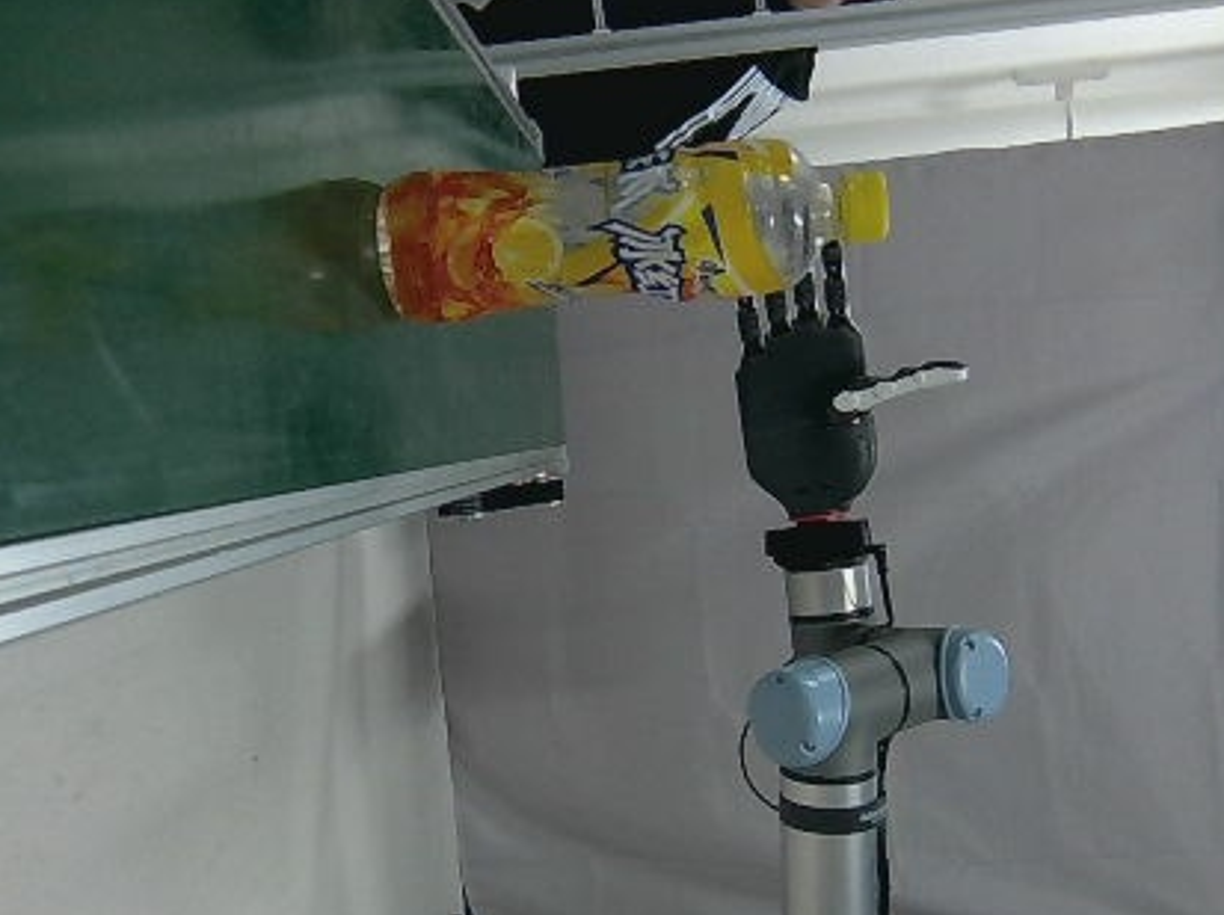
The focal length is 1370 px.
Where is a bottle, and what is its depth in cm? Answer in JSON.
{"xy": [712, 220], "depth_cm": 59.2}
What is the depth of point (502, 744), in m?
1.555
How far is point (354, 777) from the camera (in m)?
1.184
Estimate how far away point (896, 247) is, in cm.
142.4
